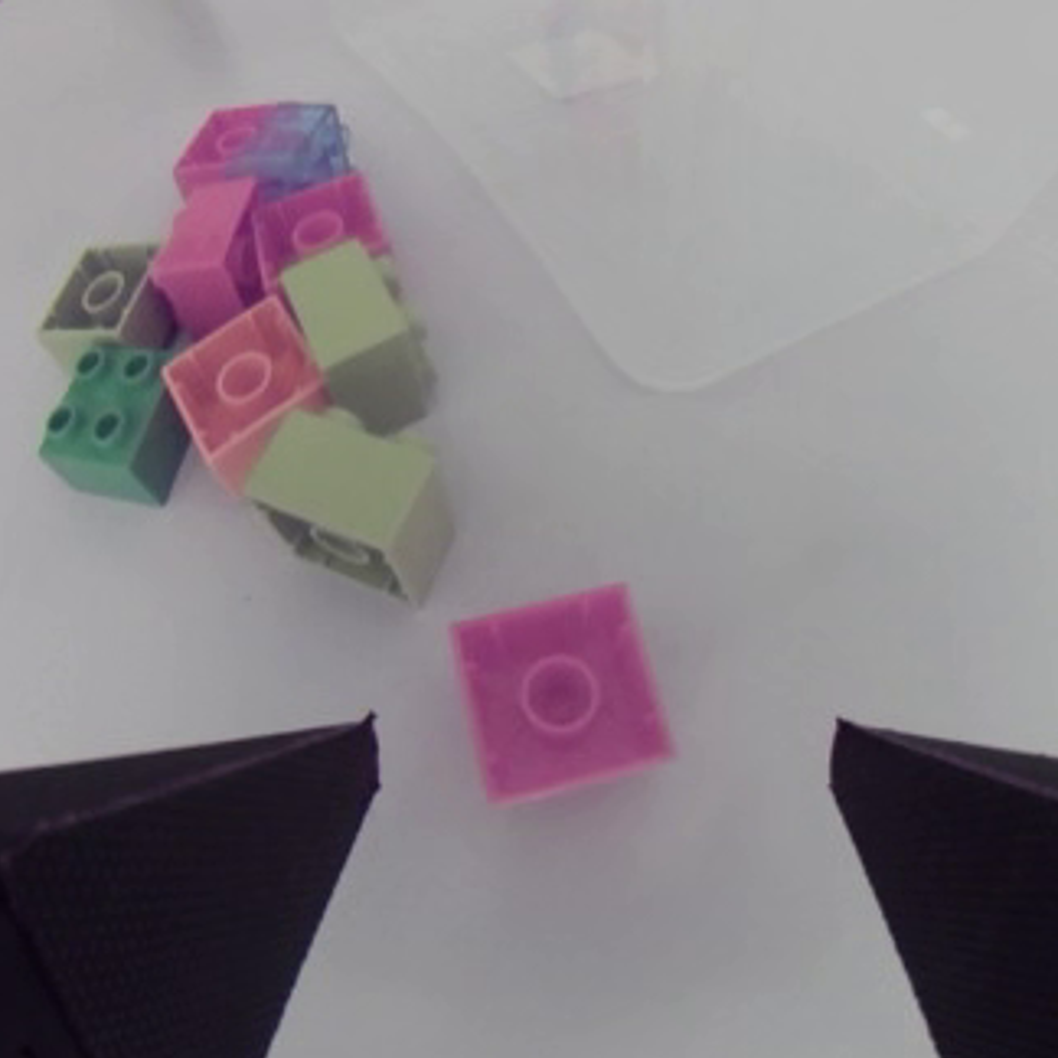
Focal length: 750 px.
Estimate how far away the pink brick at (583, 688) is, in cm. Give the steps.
Physical size ~ 3.1 cm
Edges: (471, 716), (648, 672)
Size in the image = sqrt((648 - 471)**2 + (716 - 672)**2) = 182 px
Distance = focal length * physical size / size in the image = 750 * 3.1 / 182 = 12.8 cm
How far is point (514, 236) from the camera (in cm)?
18.8
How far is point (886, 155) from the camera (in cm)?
21.7
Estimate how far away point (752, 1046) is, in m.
0.119
